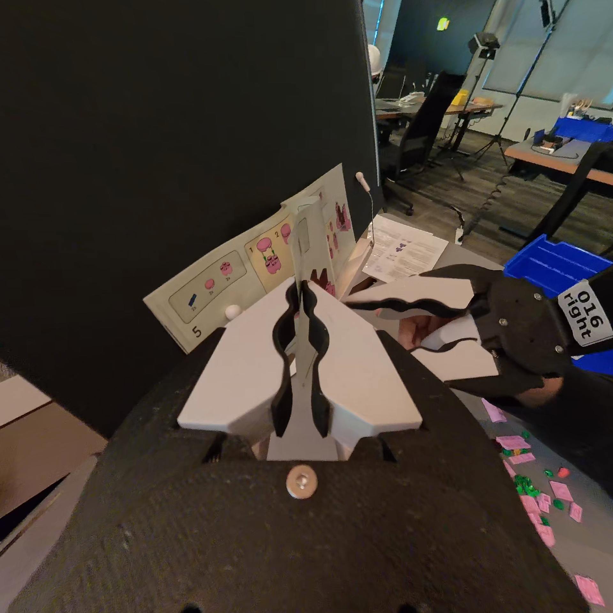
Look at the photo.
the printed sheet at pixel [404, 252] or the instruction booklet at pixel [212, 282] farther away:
printed sheet
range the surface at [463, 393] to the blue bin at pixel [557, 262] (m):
0.398
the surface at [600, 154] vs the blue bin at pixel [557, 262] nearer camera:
blue bin at pixel [557, 262]
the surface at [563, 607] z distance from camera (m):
0.039
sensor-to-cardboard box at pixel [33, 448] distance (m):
0.270
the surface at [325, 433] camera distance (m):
0.084
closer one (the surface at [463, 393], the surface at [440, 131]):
surface at [463, 393]
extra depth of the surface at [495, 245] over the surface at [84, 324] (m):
2.073
